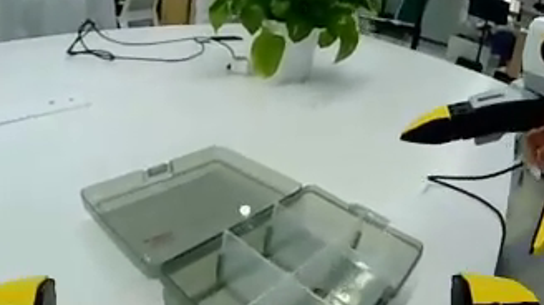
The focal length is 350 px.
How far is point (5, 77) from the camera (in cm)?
56.4
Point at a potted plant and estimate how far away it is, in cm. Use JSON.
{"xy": [302, 0], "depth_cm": 65.3}
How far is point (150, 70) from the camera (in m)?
0.702
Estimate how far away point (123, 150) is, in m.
0.396
